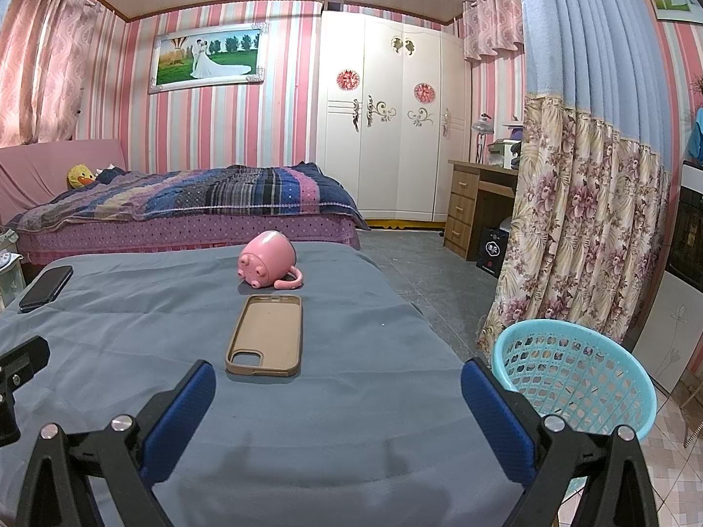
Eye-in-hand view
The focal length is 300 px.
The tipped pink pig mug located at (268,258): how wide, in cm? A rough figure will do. Approximately 9 centimetres
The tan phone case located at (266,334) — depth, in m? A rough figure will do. Approximately 0.33 metres
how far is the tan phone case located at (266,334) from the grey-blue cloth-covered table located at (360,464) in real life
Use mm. Approximately 188 millimetres
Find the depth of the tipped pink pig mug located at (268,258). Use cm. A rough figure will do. Approximately 43 centimetres
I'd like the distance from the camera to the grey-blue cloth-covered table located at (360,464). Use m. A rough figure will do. Approximately 0.19 metres
